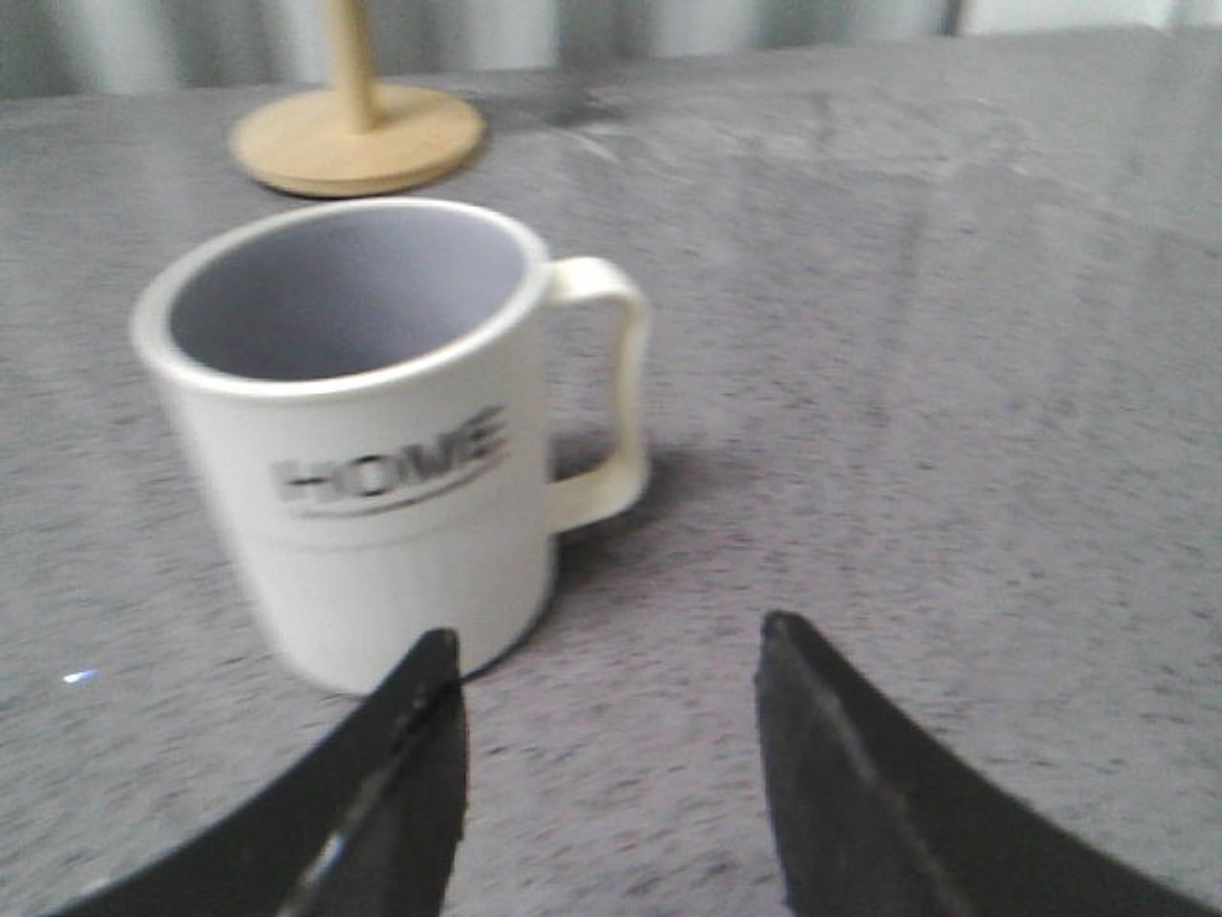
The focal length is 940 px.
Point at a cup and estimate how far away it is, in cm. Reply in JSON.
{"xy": [340, 354], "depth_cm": 24.0}
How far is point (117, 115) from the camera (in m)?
0.576
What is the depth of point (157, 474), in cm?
30.4
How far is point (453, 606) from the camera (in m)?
0.218
